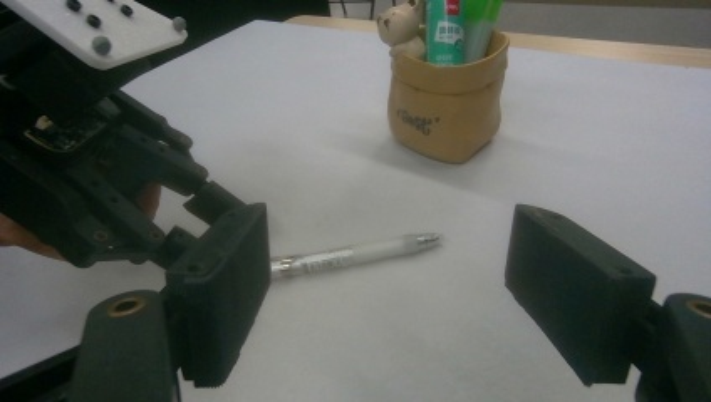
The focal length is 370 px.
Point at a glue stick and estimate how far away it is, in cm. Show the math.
Pixel: (453, 24)
Opposite edges: (426, 32), (463, 32)
Size in the image = 463 - 426 = 37 px
Actual size: about 2.4 cm
Depth = focal length * actual size / size in the image = 370 * 2.4 / 37 = 24.0 cm
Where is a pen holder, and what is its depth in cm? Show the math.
Pixel: (443, 101)
Opposite edges: (391, 87), (498, 100)
Size in the image = sqrt((498 - 391)^2 + (100 - 87)^2) = 108 px
Actual size: about 7.4 cm
Depth = focal length * actual size / size in the image = 370 * 7.4 / 108 = 25.4 cm
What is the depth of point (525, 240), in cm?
9.0
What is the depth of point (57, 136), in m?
0.15
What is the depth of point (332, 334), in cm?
19.0
